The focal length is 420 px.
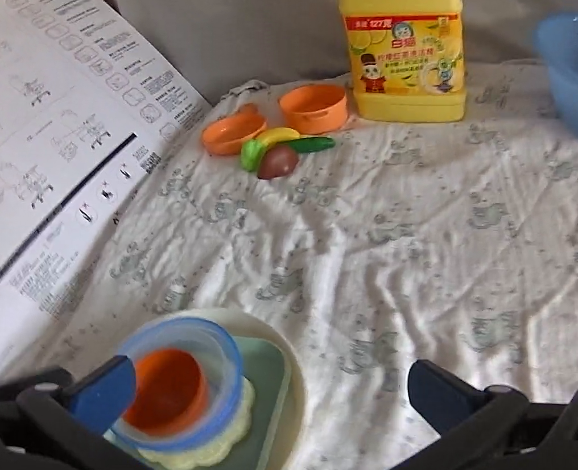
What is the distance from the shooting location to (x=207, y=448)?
0.816 ft

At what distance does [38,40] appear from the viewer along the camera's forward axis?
575mm

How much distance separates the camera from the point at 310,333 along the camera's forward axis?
0.325 meters

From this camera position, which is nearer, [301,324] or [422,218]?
[301,324]

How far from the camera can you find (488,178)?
1.363ft

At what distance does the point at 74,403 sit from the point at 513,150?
491mm

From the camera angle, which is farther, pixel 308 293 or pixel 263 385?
pixel 308 293

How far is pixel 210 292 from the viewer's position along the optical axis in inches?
15.04

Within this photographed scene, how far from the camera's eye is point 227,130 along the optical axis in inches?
23.52

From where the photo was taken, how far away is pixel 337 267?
0.371 metres

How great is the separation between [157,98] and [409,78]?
1.448 feet

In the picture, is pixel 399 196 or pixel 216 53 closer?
pixel 399 196

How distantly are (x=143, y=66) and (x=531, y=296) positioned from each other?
0.717 metres

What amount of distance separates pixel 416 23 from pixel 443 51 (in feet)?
0.155

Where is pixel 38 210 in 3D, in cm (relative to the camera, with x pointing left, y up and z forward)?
(32.5, 3.7, 48.3)

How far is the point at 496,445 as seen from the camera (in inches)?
2.58

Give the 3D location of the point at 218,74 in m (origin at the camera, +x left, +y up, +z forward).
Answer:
(0.132, 0.306, 0.757)

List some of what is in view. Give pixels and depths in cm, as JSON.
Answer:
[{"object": "green square plate", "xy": [275, 386], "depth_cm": 28.1}, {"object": "pale yellow scalloped plate", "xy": [198, 457], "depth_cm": 24.8}]
